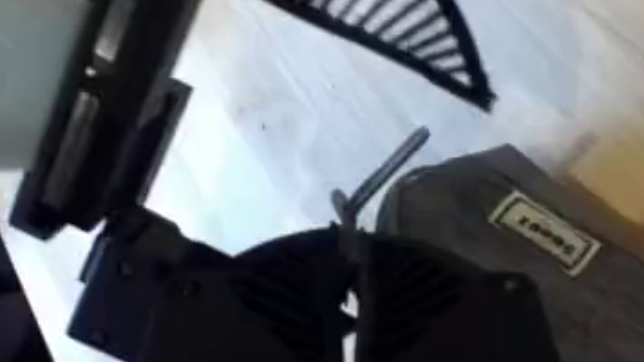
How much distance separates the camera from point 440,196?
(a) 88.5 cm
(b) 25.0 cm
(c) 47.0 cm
b
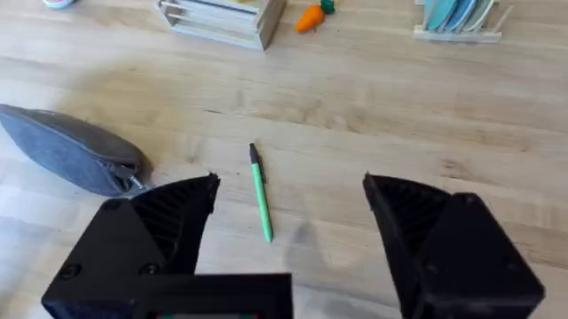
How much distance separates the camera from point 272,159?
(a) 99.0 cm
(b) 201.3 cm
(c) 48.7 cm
c
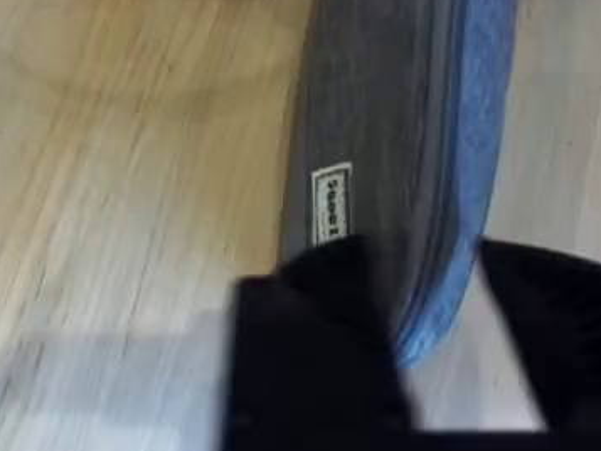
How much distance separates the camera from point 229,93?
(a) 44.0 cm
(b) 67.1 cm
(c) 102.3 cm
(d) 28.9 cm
d
